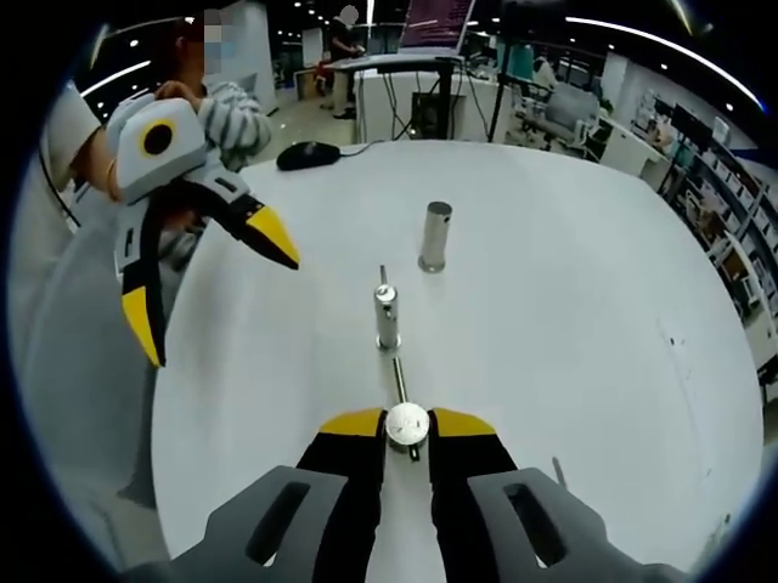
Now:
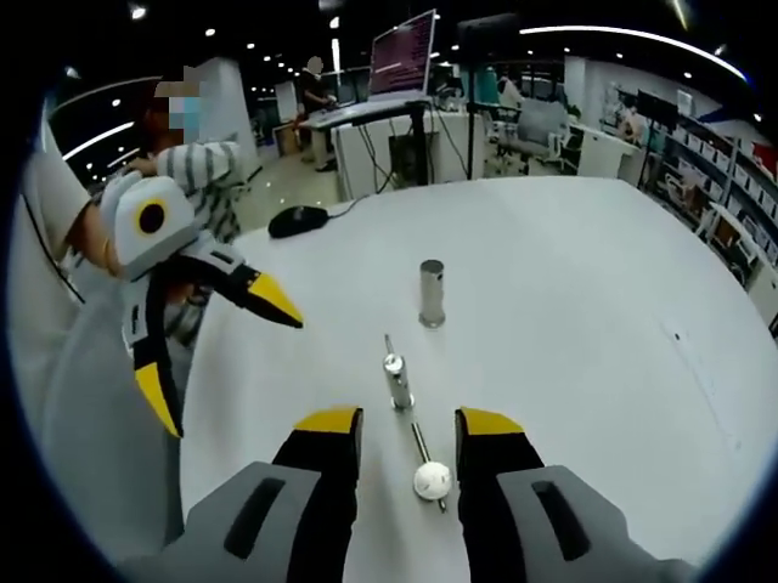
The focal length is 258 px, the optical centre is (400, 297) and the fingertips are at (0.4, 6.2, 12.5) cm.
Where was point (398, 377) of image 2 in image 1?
[388, 308]
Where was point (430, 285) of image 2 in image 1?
[435, 227]
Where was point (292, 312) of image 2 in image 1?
[289, 251]
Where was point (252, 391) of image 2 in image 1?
[238, 322]
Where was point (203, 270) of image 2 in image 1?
[204, 196]
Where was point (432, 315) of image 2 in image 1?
[432, 259]
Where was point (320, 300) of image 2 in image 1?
[320, 237]
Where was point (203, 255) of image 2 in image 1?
[207, 181]
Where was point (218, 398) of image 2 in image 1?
[203, 328]
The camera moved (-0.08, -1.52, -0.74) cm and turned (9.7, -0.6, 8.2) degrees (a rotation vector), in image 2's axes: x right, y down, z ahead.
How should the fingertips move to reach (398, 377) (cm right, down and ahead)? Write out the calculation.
In image 1: (388, 308)
Lens distortion: too large to triangulate
Depth by eye ~ 14.8 cm
Right of the camera = (x - centre x) * depth / focal length = (398 - 400) * 14.8 / 258 = -0.1 cm
Down from the camera = (y - centre y) * depth / focal length = (377 - 297) * 14.8 / 258 = 4.6 cm
From the fingertips = (right, down, depth) - fingertips = (-0.1, 4.6, 14.8) - (0.4, 6.2, 12.5) = (-0.5, -1.6, 2.3) cm
Between the fingers? no
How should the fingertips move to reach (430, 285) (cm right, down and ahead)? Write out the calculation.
In image 1: (435, 227)
Lens distortion: too large to triangulate
Depth by eye ~ 21.1 cm
Right of the camera = (x - centre x) * depth / focal length = (430 - 400) * 21.1 / 258 = 2.5 cm
Down from the camera = (y - centre y) * depth / focal length = (285 - 297) * 21.1 / 258 = -1.0 cm
From the fingertips = (right, down, depth) - fingertips = (2.5, -1.0, 21.1) - (0.4, 6.2, 12.5) = (2.1, -7.2, 8.6) cm
Between the fingers? no
